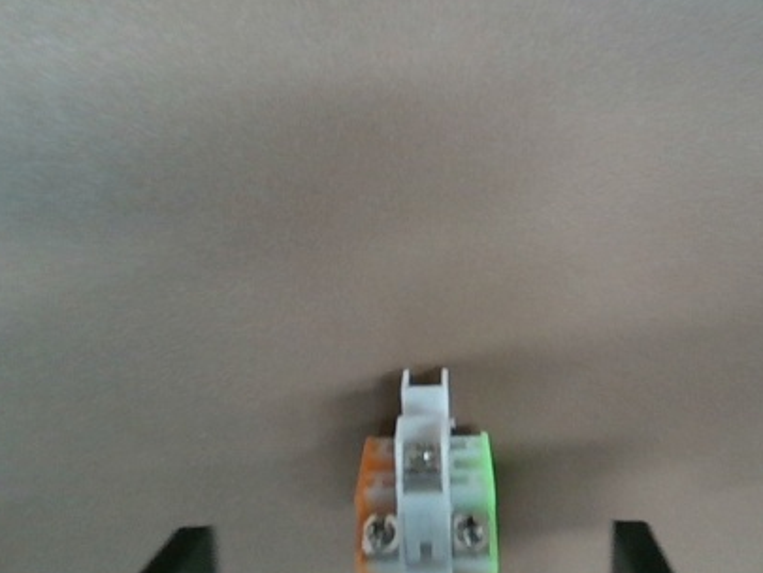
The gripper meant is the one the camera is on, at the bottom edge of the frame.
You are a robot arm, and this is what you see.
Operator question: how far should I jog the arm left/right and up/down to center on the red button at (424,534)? right: 2mm / up: 10mm
